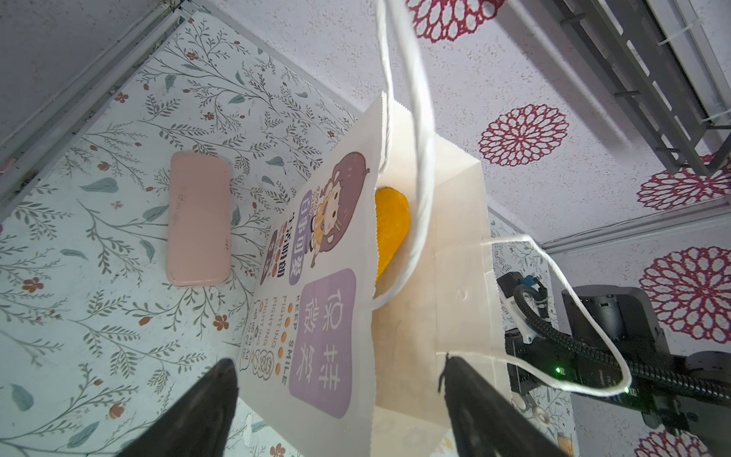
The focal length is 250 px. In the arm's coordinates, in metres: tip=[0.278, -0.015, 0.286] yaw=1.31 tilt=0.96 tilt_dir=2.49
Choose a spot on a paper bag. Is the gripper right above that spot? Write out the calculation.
Paper bag: pixel (308, 353)
Spot straight below the gripper: (233, 351)
Gap right in the picture ≈ 0.015 m
Gap up in the picture ≈ 0.004 m
Picture right, in the arm's axes = (cos(yaw), sin(yaw)) = (cos(1.31), sin(1.31)) = (0.258, 0.966)
Picture up, in the arm's axes = (-sin(yaw), cos(yaw)) = (-0.966, 0.258)
Move = gap right × picture right + gap up × picture up = 0.015 × (0.258, 0.966) + 0.004 × (-0.966, 0.258) = (0.000, 0.016) m
Target = tip + move = (0.278, -0.015) + (0.000, 0.016) = (0.278, 0.001) m
Distance to move = √(0.000² + 0.016²) = 0.016 m
Lined up (within 0.02 m)? 0.016 < 0.02, so yes
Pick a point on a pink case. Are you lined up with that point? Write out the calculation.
Pink case: pixel (199, 224)
Spot straight below the gripper: (233, 351)
Gap right in the picture ≈ -0.065 m
Gap up in the picture ≈ 0.137 m
Picture right, in the arm's axes = (cos(yaw), sin(yaw)) = (cos(1.31), sin(1.31)) = (0.258, 0.966)
Picture up, in the arm's axes = (-sin(yaw), cos(yaw)) = (-0.966, 0.258)
Move = gap right × picture right + gap up × picture up = -0.065 × (0.258, 0.966) + 0.137 × (-0.966, 0.258) = (-0.149, -0.027) m
Target = tip + move = (0.278, -0.015) + (-0.149, -0.027) = (0.129, -0.042) m
Distance to move = √((-0.149)² + (-0.027)²) = 0.151 m
Lined up (within 0.02 m)? 0.151 ≥ 0.02, so no
